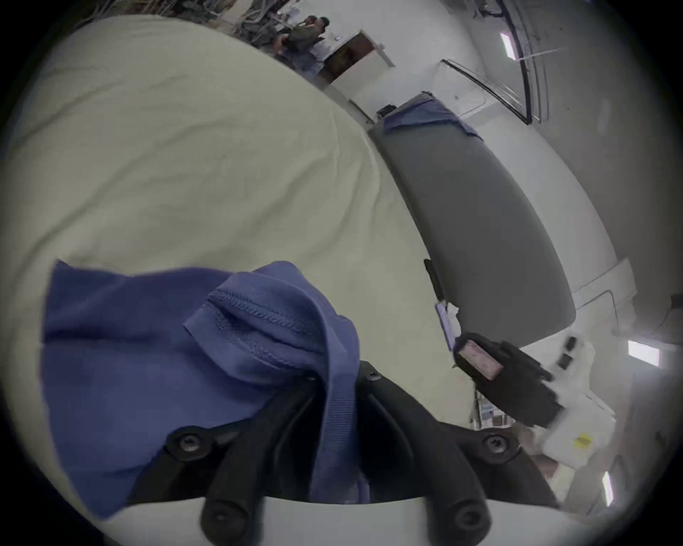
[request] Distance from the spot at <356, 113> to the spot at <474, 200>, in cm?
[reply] approx. 652.8 cm
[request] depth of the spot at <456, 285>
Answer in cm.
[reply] approx. 70.3 cm
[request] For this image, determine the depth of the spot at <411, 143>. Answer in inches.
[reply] approx. 35.5 in
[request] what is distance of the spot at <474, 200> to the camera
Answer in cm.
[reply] approx. 68.8 cm
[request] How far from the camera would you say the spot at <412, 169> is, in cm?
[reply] approx. 89.1 cm
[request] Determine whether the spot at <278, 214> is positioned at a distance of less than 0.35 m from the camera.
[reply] yes
